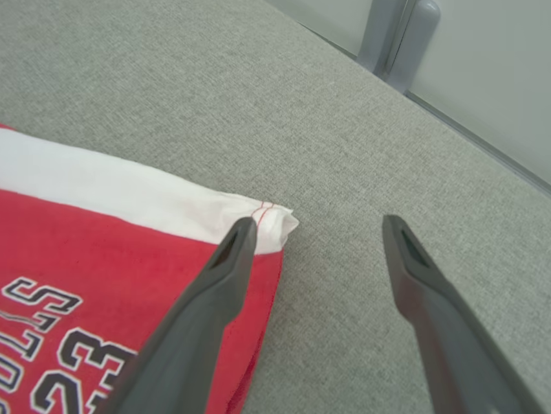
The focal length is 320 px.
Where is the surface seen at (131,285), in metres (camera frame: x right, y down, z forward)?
(-0.060, 0.033, 0.142)

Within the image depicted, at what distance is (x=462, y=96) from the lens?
0.483 metres

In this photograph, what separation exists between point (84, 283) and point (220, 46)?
16.7 centimetres

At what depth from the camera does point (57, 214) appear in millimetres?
155

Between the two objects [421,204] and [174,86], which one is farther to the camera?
[174,86]

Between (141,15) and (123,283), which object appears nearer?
(123,283)

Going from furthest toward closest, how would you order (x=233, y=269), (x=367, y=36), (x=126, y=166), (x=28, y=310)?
(x=367, y=36)
(x=126, y=166)
(x=28, y=310)
(x=233, y=269)

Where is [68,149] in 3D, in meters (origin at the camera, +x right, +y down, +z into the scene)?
(-0.101, -0.028, 0.166)

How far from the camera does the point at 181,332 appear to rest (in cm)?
6.9

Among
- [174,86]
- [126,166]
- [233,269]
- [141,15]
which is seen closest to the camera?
[233,269]

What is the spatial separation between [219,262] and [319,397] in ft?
0.292

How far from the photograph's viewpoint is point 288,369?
0.141 meters

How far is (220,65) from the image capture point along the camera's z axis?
212 mm

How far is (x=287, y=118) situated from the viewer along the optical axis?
0.194 metres

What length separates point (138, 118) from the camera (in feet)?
0.632

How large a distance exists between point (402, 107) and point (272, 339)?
0.533ft

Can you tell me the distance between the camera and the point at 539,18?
1.081 ft

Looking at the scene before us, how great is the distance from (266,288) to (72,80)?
0.177 metres

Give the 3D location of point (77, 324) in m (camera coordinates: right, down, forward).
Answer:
(-0.079, 0.047, 0.136)

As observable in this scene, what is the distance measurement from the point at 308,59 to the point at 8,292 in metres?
0.207

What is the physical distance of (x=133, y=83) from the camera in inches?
8.01

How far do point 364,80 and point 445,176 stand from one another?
0.086 meters
